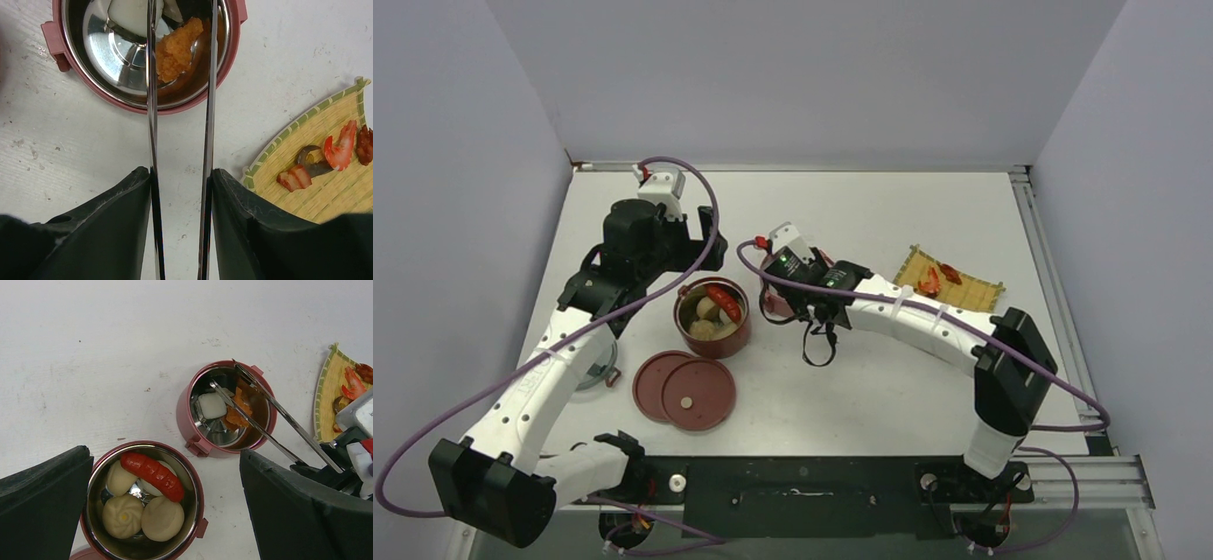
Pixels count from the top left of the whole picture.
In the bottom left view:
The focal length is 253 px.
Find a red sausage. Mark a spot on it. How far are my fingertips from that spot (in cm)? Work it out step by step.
Where the fingertips would meet: pixel (164, 451), depth: about 14.9 cm
Red sausage: pixel (151, 475), depth: about 31.1 cm
Forward = object depth - fingertip depth = 31.1 - 14.9 = 16.2 cm
Right of the fingertips: about -2.1 cm
Down from the fingertips: about 4.8 cm
Distance = sqrt(forward^2 + right^2 + down^2) = sqrt(16.2^2 + (-2.1)^2 + 4.8^2) = 17.0 cm
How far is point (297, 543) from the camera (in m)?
0.079
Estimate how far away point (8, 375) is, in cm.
37.9
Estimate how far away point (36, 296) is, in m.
0.415
